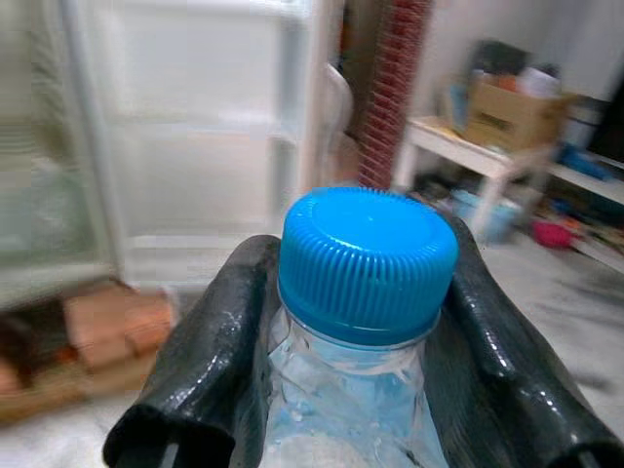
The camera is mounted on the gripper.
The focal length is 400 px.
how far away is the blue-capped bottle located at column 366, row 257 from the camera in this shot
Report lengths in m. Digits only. 0.060
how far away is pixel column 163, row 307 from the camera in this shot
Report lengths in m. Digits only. 0.903
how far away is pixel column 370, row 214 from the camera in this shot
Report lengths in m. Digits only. 0.072
